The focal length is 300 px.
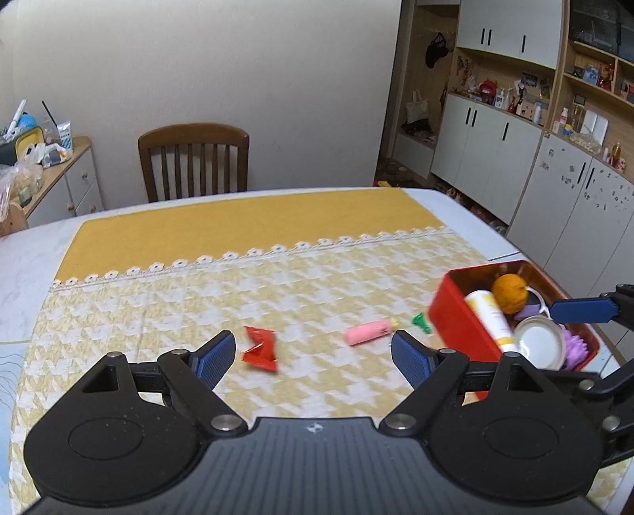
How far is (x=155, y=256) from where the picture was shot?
1.250 feet

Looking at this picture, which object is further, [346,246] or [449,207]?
[449,207]

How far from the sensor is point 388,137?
2975mm

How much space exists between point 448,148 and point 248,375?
103.93 inches

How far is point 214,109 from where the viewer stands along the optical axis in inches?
38.43

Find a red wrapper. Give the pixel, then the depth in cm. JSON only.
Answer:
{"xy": [260, 349], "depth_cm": 26.5}

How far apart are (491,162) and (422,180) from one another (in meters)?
0.885

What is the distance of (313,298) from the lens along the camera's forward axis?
35.2 centimetres

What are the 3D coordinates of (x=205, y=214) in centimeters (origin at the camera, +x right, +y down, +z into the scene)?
(-18.4, -8.4, 47.8)

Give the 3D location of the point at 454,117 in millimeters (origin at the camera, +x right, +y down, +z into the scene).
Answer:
(1206, -1260, 2113)

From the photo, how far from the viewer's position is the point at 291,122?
112.8 centimetres

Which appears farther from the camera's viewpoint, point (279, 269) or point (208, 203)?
point (208, 203)

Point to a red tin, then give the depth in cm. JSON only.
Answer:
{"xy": [460, 321], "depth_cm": 28.2}

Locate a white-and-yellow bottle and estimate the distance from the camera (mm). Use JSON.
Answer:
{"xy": [489, 317], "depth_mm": 275}

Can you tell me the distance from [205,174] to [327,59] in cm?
67.9

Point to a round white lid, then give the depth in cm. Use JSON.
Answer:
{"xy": [541, 345], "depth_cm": 25.4}

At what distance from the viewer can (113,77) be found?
72.9cm

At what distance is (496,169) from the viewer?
6.153 feet

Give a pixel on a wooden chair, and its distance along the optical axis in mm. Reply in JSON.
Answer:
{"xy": [191, 135], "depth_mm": 943}

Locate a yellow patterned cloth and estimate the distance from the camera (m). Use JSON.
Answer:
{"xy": [238, 285], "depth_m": 0.356}

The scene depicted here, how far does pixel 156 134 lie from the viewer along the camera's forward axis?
2.972ft

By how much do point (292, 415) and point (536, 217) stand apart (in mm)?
2149

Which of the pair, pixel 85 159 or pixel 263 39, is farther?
pixel 263 39
